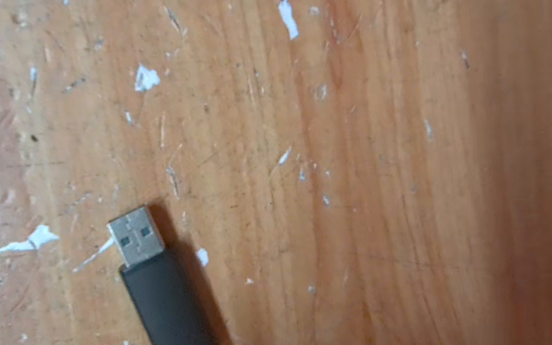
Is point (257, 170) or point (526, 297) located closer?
point (257, 170)

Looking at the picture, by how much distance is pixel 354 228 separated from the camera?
143 millimetres

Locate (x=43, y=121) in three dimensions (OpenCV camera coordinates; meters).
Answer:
(-0.065, -0.013, 0.124)

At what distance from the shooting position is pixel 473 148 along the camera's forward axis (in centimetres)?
14.7

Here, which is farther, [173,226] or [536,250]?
[536,250]

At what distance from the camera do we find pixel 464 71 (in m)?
0.144

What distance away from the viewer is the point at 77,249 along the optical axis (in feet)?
0.424

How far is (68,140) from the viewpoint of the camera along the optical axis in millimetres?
125

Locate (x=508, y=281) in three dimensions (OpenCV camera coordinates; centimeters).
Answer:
(7.4, 3.3, 15.4)

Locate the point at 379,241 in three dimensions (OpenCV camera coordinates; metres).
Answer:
(0.031, 0.020, 0.145)

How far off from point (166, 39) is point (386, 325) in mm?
106

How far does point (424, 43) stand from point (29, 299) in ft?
0.446

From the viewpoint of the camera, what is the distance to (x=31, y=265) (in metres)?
0.127

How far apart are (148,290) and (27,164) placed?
48 millimetres

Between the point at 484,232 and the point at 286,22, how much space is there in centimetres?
8.7

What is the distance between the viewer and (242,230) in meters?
0.137

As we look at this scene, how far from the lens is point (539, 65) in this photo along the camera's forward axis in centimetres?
14.8

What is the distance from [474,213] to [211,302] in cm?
8.6

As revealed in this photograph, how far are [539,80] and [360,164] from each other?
0.061m

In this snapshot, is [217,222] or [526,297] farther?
[526,297]

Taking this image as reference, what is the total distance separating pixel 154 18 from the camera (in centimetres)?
12.6
